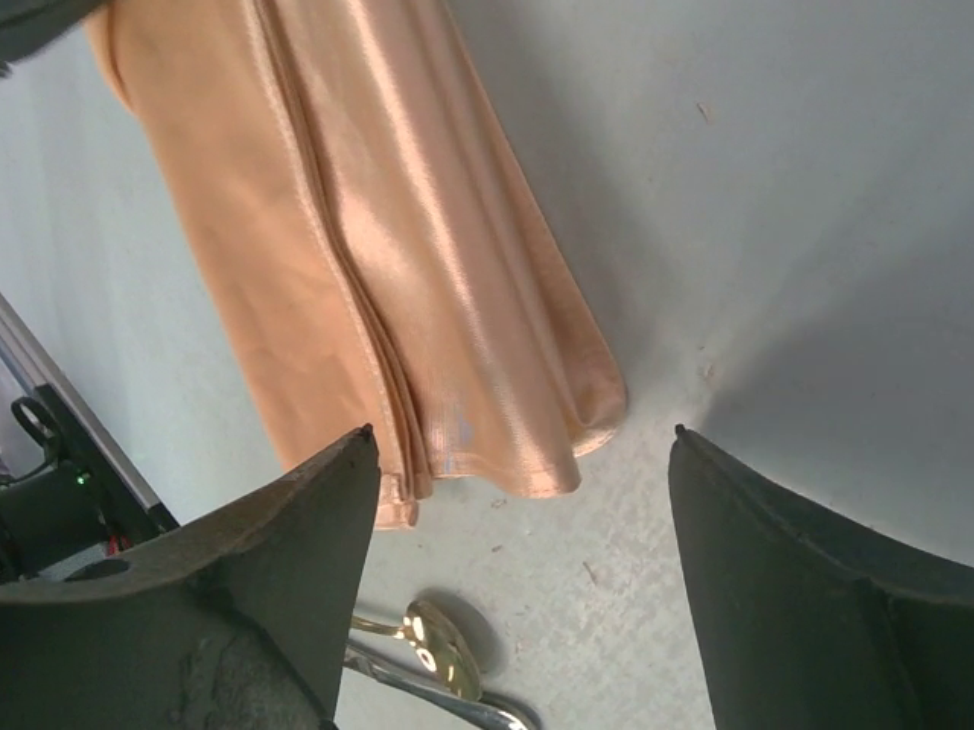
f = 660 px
(1) Is the spoon @ 426,630 inside 30 cm of the manipulator's finger tips? Yes or no?
Solution: yes
